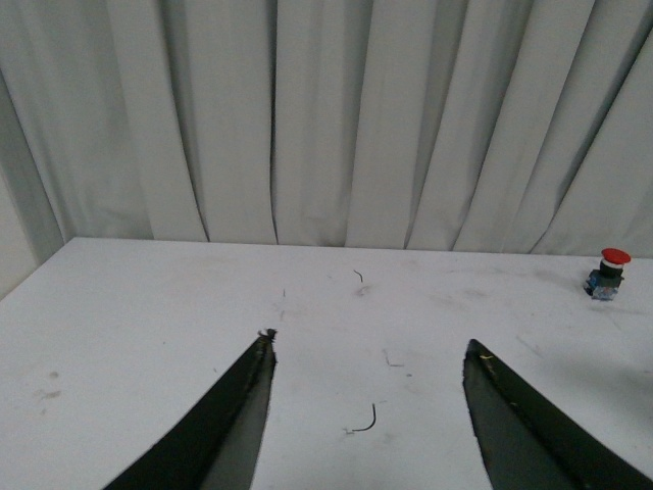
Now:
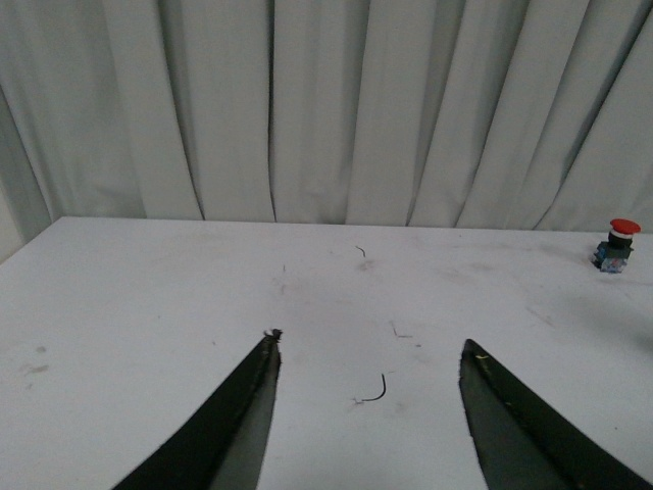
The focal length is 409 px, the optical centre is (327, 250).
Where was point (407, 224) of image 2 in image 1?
[405, 247]
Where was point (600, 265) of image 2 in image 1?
[592, 293]
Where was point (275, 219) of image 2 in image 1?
[277, 242]
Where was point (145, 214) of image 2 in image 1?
[152, 236]
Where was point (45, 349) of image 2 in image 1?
[57, 375]
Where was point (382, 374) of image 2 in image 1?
[373, 404]
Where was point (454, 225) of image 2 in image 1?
[451, 248]
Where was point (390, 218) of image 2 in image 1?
[388, 242]
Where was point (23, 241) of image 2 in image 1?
[37, 263]
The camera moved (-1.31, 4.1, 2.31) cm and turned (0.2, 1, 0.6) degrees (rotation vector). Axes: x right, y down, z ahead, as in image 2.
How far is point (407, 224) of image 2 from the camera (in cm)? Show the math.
Match in image 1: (405, 247)
Lens distortion: small
With the camera's turn undone = (405, 247) rotated by (-0.2, -1, -0.6) degrees = (398, 248)
Disparity in y = 248 - 224 = 24 px
Pixels from centre = 248 - 250 = -2 px
Depth = (focal length * move down - pixels from centre * move ahead) / disparity = (409 * 4.1 - (-2) * 2.31) / 24 = (1676.9 - (-4.62)) / 24 = 1681.52 / 24 = 70.1 cm
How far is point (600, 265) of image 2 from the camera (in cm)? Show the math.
Match in image 1: (592, 293)
Lens distortion: small
With the camera's turn undone = (592, 293) rotated by (-0.2, -1, -0.6) degrees = (583, 291)
Disparity in y = 291 - 265 = 26 px
Pixels from centre = 291 - 250 = 41 px
Depth = (focal length * move down - pixels from centre * move ahead) / disparity = (409 * 4.1 - 41 * 2.31) / 26 = (1676.9 - 94.71) / 26 = 1582.19 / 26 = 60.9 cm
